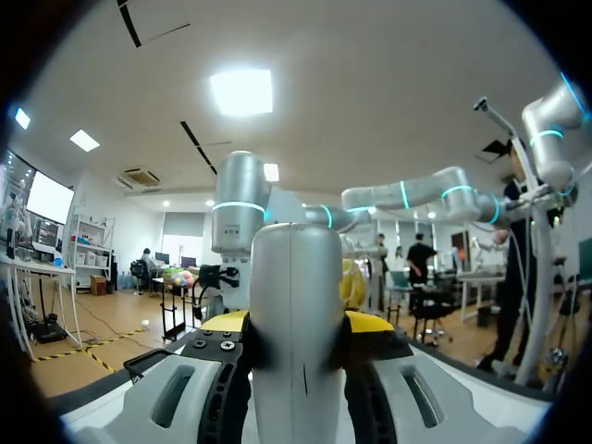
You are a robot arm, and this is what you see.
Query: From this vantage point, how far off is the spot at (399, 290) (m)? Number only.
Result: 2.05
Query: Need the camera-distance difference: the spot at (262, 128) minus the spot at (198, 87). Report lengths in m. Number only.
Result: 0.81
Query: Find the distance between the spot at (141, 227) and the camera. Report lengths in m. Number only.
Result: 4.05
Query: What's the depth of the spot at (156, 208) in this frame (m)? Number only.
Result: 4.53
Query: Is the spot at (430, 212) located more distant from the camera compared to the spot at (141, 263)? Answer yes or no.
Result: Yes
